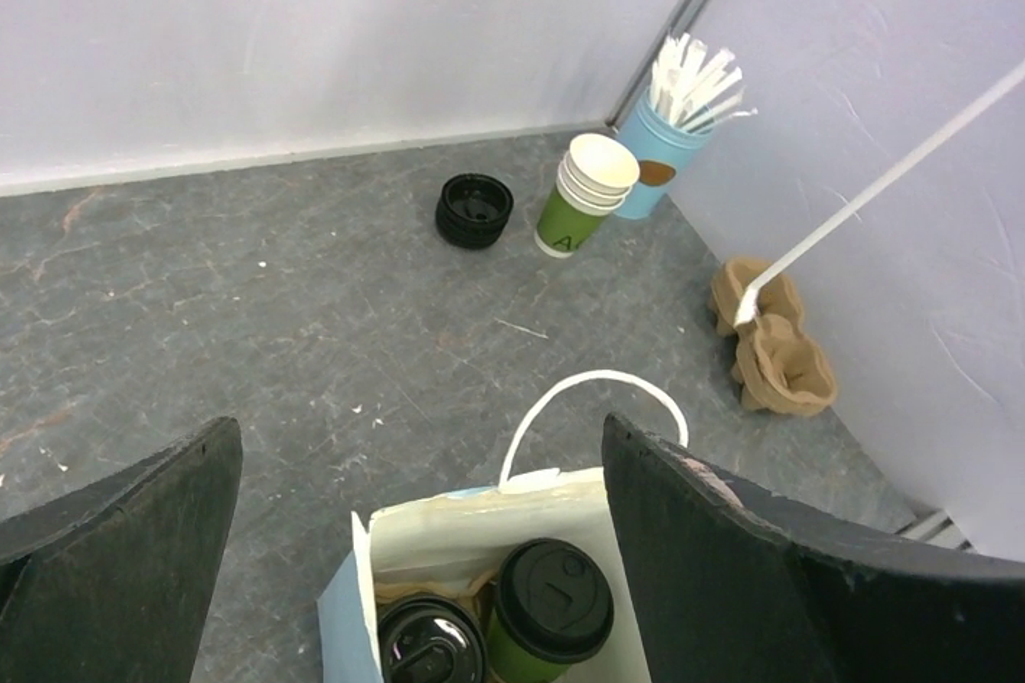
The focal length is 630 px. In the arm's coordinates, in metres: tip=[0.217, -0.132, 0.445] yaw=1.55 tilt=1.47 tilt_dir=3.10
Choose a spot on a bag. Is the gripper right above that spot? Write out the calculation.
Bag: at (432, 540)
Spot straight below the gripper: (290, 659)
Gap right in the image ≈ 0.072 m
Gap up in the image ≈ 0.051 m
Image right, in the arm's axes = (cos(yaw), sin(yaw)) = (cos(1.55), sin(1.55)) = (0.021, 1.000)
Image up, in the arm's axes = (-sin(yaw), cos(yaw)) = (-1.000, 0.021)
Move = gap right × image right + gap up × image up = 0.072 × (0.021, 1.000) + 0.051 × (-1.000, 0.021) = (-0.049, 0.073) m
Goal = tip + move = (0.217, -0.132) + (-0.049, 0.073) = (0.168, -0.059) m
Distance to move = √((-0.049)² + 0.073²) = 0.088 m
Lined up (within 0.02 m)? 0.088 ≥ 0.02, so no
